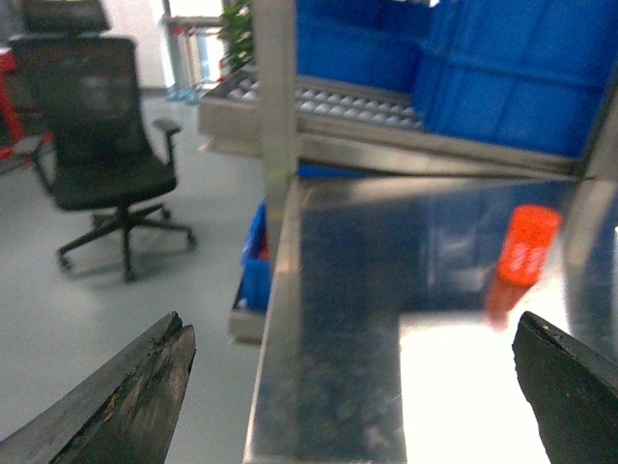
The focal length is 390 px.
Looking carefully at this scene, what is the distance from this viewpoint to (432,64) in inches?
35.19

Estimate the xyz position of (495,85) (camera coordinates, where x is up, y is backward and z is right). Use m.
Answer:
(0.307, -0.761, 0.352)

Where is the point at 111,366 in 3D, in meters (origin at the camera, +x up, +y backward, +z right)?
(-0.025, -0.077, -0.041)

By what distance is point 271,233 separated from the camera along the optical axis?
820 mm

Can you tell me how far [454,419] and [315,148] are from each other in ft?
1.80

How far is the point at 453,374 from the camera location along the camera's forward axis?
0.34 meters

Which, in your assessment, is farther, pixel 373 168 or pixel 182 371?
pixel 373 168

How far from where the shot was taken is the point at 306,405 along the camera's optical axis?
316 mm

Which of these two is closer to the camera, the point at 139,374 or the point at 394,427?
the point at 139,374

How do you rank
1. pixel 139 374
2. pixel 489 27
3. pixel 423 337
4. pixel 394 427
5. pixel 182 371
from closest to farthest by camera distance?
pixel 139 374 → pixel 182 371 → pixel 394 427 → pixel 423 337 → pixel 489 27

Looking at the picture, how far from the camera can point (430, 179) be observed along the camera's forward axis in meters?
0.75

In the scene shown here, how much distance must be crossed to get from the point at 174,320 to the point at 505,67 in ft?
2.72

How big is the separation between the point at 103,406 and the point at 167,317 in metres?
0.03

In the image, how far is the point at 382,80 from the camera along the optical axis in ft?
3.96

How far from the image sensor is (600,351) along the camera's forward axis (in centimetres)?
37.2

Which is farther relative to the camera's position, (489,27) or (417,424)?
(489,27)

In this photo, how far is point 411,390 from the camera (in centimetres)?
33.0

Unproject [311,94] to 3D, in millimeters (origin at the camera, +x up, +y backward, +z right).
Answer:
(410, -1082, -18)

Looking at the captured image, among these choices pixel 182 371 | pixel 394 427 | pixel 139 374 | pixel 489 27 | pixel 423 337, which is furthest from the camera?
pixel 489 27

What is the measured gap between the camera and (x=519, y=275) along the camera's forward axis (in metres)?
0.45

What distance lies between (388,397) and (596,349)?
0.22 metres

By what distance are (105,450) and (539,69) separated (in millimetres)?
895

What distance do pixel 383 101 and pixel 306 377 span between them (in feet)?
3.27
